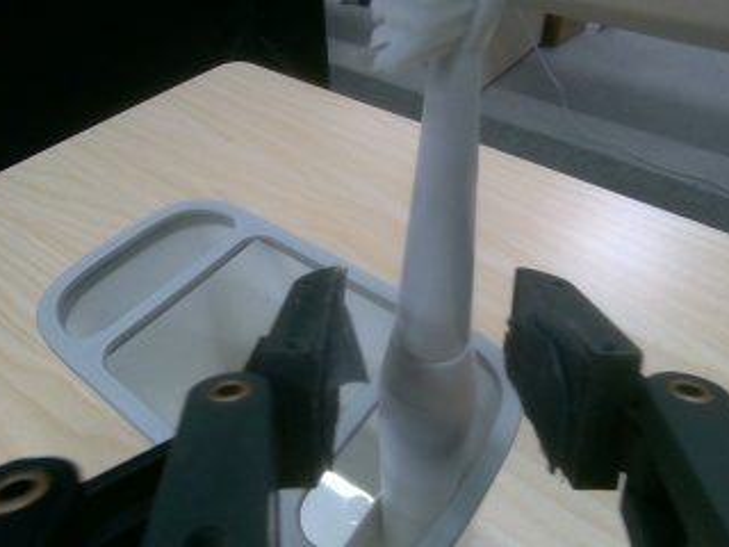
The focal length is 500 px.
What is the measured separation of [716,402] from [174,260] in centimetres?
17.8

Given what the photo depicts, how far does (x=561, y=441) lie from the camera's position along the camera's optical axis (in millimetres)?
76

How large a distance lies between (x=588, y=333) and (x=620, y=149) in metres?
1.597

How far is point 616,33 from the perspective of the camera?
1.958 m

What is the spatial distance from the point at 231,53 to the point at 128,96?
0.302m

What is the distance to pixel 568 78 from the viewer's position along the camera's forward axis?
1.729 m

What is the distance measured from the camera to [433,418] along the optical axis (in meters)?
0.113

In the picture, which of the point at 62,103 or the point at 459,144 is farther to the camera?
the point at 62,103

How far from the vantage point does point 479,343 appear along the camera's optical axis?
0.464 feet

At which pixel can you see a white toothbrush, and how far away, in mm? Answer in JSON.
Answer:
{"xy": [447, 206], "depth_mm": 91}

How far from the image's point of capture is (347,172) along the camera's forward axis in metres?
0.391

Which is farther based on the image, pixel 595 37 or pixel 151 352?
pixel 595 37

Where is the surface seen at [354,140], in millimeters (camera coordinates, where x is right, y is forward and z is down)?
(-8, 420, -113)

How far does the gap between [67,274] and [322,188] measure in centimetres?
23.0

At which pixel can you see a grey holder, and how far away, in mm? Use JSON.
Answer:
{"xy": [83, 331], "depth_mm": 160}

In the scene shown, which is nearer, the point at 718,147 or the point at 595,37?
the point at 718,147

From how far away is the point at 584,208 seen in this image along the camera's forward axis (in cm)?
34.8

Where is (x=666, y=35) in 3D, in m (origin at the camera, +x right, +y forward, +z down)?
(0.771, 1.227, -0.608)

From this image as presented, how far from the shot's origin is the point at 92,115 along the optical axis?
3.178 feet
